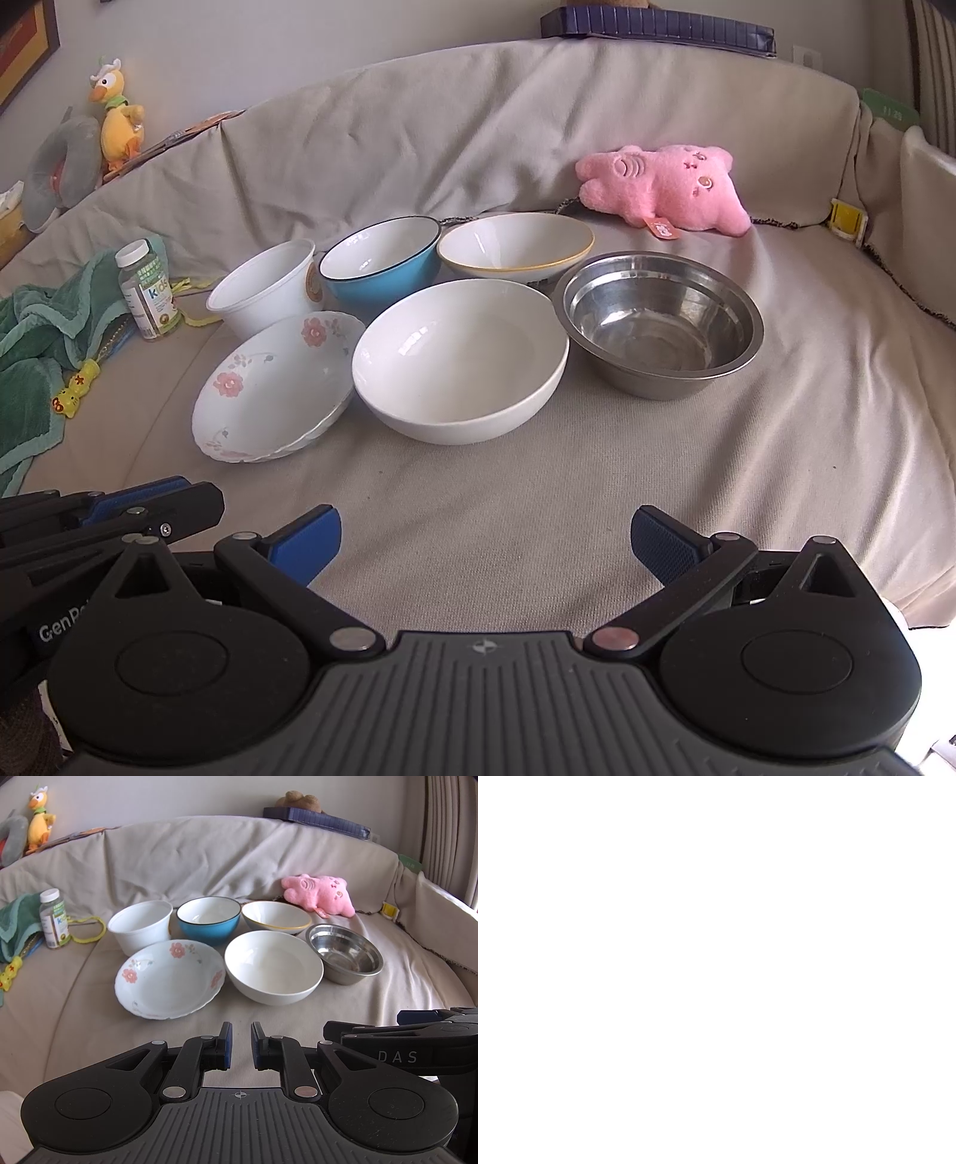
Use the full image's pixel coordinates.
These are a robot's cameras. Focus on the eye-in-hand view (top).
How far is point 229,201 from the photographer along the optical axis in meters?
0.63

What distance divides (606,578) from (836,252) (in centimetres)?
58.6

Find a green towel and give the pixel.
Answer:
[36,346]

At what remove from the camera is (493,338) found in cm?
37.6

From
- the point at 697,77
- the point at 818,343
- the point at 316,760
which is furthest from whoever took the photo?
the point at 697,77

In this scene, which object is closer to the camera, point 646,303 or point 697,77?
point 646,303

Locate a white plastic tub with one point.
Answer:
(264, 290)

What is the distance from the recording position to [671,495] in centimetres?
27.8

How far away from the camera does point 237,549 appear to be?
3.12 inches

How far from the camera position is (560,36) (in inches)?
19.10

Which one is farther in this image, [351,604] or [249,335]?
[249,335]

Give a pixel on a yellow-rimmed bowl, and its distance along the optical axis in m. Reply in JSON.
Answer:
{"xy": [515, 246], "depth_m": 0.466}

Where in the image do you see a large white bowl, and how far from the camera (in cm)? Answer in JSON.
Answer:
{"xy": [461, 361], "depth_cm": 38.7}

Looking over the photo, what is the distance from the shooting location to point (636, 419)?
0.33 m

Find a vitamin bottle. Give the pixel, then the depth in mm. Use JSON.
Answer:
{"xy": [146, 290], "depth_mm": 527}

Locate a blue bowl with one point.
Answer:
(380, 261)

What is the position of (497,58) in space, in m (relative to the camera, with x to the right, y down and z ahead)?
(0.016, -0.487, 0.498)

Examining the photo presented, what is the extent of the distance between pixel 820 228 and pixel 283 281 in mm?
772

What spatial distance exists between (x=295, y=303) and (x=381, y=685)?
1.528 feet

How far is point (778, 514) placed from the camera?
0.25m

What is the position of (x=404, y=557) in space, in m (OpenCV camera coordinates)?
(-0.053, 0.102, 0.278)

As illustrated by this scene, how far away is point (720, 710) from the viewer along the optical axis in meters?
0.04

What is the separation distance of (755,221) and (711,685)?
2.275 feet
